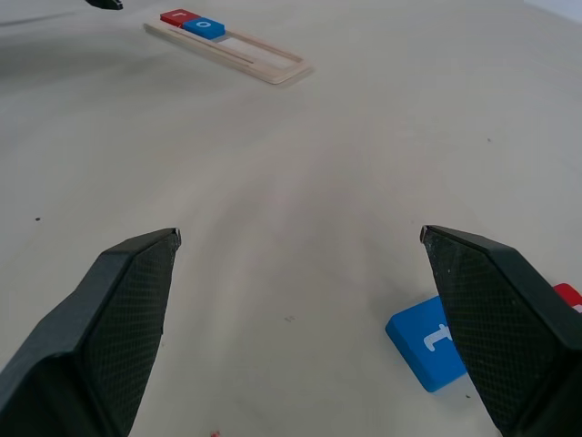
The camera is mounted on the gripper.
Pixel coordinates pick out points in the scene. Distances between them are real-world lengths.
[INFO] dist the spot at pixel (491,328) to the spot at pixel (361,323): 9.2 centimeters.
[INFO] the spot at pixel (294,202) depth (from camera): 20.9 centimeters.
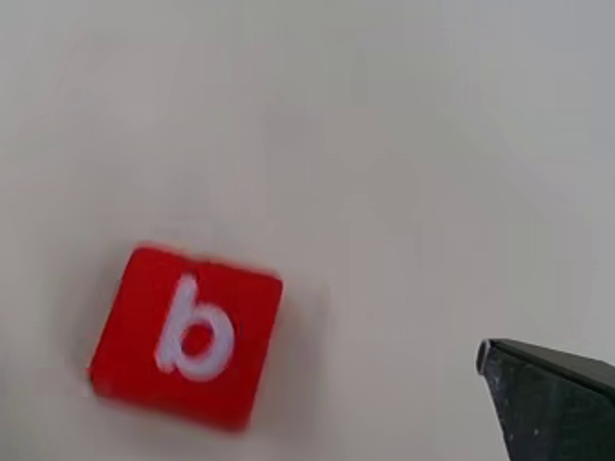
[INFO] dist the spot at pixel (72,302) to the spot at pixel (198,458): 4.2 centimeters.
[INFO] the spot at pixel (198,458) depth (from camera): 13.1 centimeters.
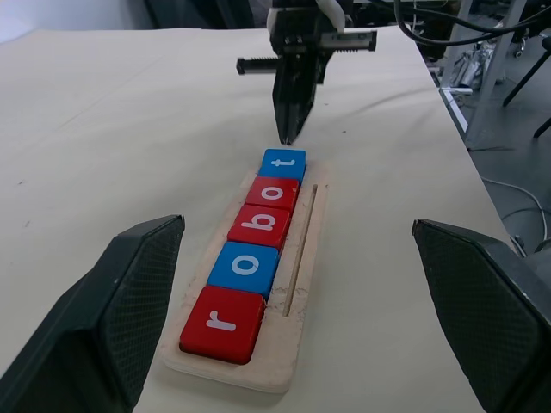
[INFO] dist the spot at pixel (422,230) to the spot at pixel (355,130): 25.0 centimeters.
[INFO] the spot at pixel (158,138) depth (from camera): 33.7 centimeters.
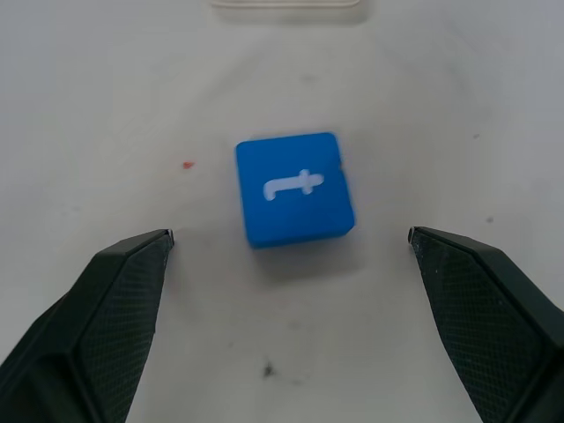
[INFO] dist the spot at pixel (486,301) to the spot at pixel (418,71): 10.6 centimeters.
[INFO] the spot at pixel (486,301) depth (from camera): 6.8 centimeters.
